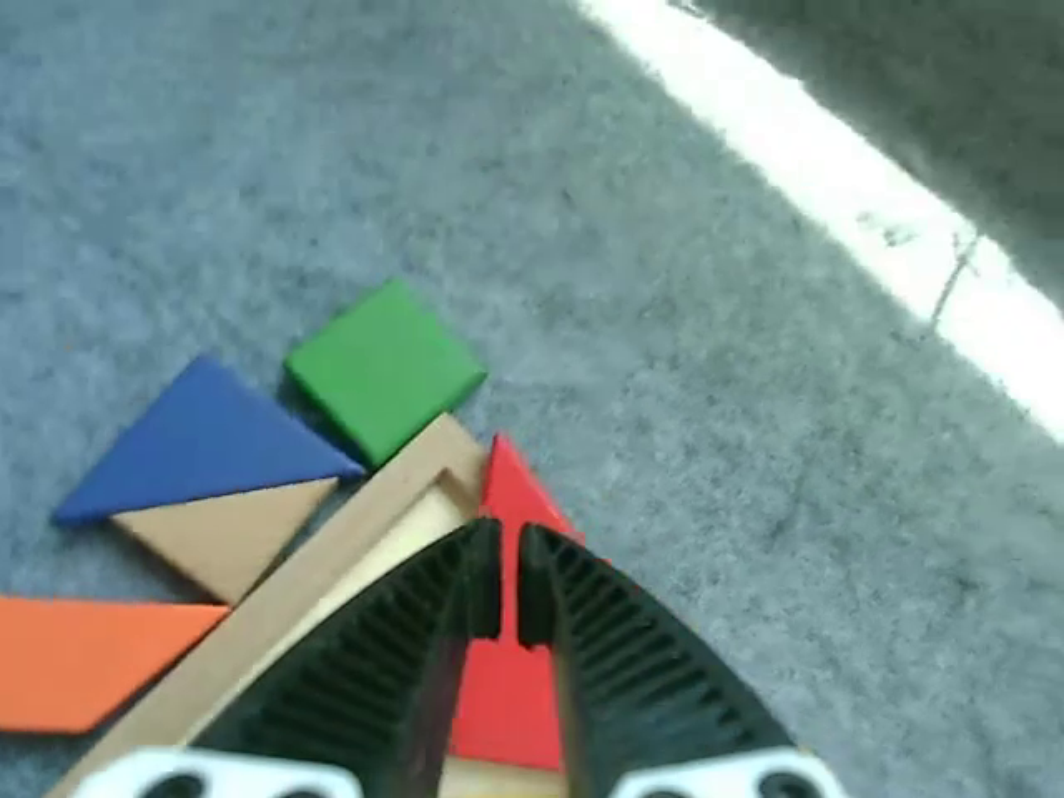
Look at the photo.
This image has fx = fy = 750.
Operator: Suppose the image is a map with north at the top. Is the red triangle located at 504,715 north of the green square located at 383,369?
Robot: no
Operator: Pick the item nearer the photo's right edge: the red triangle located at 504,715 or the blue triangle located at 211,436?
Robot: the red triangle
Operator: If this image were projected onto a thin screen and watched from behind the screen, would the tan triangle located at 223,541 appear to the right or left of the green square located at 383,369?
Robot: right
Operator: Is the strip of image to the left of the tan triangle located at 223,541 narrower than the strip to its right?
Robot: yes
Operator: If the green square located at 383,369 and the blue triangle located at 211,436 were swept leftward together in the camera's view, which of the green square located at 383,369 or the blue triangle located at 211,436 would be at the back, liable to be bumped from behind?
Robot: the green square
